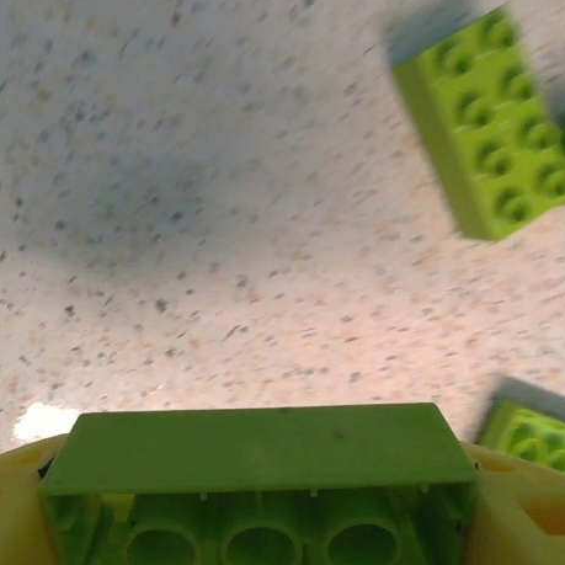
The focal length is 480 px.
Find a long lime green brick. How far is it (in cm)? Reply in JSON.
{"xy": [355, 494], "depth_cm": 7.7}
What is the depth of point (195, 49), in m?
0.141
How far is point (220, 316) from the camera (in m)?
0.158
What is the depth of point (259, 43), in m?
0.145
